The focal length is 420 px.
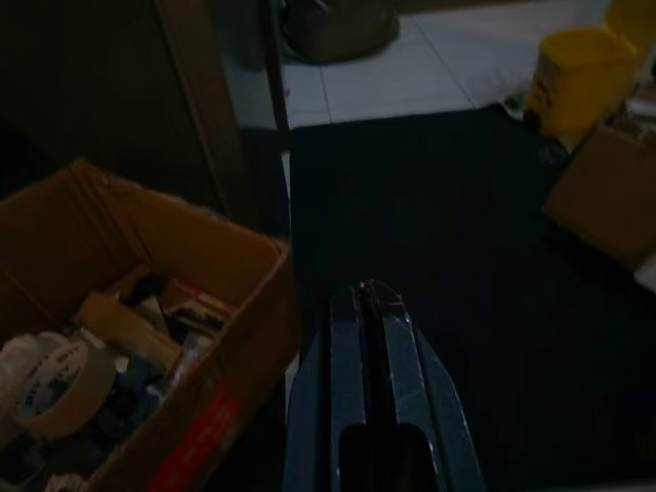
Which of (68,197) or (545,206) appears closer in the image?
(68,197)

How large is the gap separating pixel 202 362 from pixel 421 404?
29.4cm

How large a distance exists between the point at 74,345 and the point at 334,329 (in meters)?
0.437

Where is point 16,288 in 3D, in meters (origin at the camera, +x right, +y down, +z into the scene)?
(-0.378, 0.054, 0.494)

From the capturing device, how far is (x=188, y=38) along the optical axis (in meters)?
0.505

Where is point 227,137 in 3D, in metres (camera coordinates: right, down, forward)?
(-0.157, -0.154, 0.610)

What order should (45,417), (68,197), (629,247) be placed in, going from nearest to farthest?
(45,417) < (68,197) < (629,247)

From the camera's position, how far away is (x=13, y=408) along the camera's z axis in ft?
1.290

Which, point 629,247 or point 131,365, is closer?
point 131,365

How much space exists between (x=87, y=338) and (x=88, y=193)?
17.9 centimetres

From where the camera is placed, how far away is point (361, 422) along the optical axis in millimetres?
68

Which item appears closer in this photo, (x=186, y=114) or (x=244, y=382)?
(x=244, y=382)

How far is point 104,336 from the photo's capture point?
1.566 ft

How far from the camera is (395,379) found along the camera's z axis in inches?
2.64

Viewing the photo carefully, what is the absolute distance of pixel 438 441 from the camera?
62 millimetres

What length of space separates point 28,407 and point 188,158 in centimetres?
37.3

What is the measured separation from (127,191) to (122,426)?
10.17 inches

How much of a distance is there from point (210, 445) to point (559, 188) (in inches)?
40.96

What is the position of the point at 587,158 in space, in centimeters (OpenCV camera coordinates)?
(61.2, -20.6, 101.5)

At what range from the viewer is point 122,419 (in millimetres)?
401

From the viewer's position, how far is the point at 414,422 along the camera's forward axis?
63 millimetres

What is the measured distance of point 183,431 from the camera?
13.16 inches

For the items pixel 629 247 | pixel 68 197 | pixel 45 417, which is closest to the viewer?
pixel 45 417
